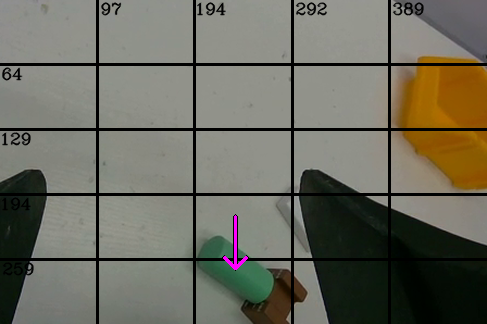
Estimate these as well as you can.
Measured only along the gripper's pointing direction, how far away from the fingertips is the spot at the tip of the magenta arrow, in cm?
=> 5.7
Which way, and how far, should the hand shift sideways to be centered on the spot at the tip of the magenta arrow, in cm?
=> right by 4.2
